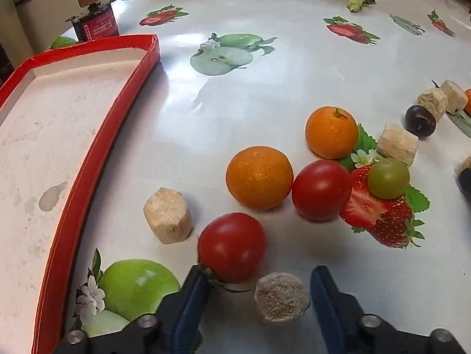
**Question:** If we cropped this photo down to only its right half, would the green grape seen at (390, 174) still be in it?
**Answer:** Yes

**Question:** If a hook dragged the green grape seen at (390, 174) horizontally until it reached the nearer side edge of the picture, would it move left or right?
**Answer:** Right

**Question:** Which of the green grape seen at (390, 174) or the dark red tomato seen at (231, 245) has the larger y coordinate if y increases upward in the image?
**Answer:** The green grape

